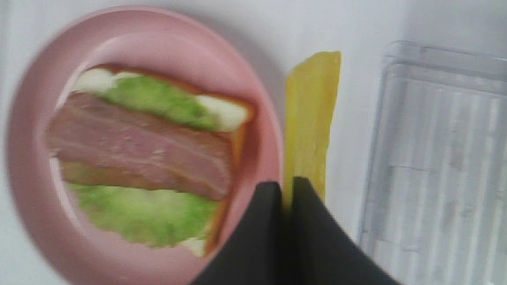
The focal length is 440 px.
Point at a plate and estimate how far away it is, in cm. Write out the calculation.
Position in the image: (134, 277)
Endpoints: (41, 252), (226, 41)
Apparent size = √((226 - 41)² + (252 - 41)²) = 281 px
Actual size ≈ 20.0 cm
Depth = focal length × actual size / apparent size = 440 × 20.0 / 281 = 31.3 cm
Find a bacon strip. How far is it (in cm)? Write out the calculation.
Position in the image: (104, 143)
Endpoints: (130, 186), (152, 115)
Apparent size = √((152 - 130)² + (186 - 115)²) = 74 px
Actual size ≈ 5.1 cm
Depth = focal length × actual size / apparent size = 440 × 5.1 / 74 = 30.3 cm
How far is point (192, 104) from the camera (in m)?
0.291
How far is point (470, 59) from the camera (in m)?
0.285
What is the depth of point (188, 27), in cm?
29.7
